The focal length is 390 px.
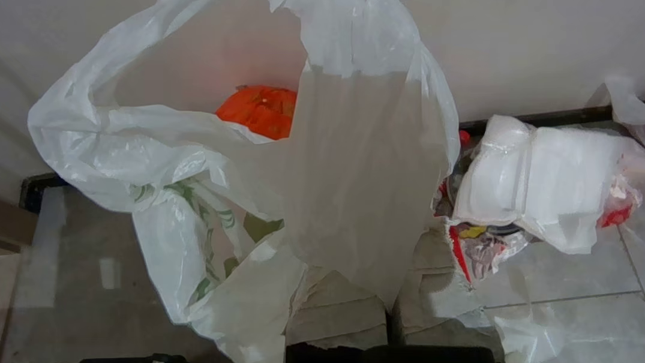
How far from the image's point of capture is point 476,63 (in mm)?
638

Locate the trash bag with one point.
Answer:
[288, 165]

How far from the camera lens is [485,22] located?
0.555 metres

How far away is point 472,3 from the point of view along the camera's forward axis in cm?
52.2

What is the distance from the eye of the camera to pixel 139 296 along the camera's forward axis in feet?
2.554

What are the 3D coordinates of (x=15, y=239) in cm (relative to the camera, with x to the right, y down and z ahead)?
(-62.7, 12.0, 81.2)

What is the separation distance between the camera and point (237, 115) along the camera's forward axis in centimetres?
57.1

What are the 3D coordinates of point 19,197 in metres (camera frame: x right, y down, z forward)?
(-0.646, 0.035, 0.847)

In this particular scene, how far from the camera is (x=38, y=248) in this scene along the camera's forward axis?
2.756 feet

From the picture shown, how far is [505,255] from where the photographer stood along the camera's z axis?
2.323 ft

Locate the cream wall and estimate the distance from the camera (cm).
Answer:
(551, 27), 57.3 cm

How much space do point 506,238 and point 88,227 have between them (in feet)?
2.782

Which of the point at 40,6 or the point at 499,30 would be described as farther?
the point at 499,30

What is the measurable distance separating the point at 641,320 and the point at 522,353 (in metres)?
0.229

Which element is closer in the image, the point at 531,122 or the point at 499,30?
the point at 499,30

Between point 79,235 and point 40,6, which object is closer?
point 40,6

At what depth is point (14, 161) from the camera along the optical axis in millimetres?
808

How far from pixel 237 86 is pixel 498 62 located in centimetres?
43.6

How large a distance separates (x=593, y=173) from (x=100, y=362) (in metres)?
0.798
